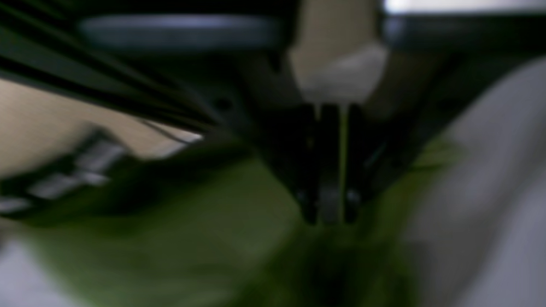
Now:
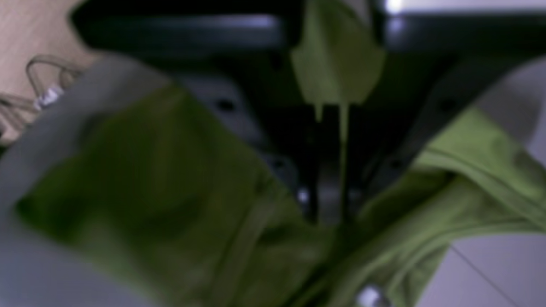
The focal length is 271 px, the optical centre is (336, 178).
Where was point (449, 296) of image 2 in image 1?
out of view
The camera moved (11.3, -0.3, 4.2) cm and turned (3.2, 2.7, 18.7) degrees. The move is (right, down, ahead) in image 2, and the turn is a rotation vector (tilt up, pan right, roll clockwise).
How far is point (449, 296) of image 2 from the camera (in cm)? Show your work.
Same point in image 1: out of view, so can't triangulate
Depth ≈ 20.5 cm
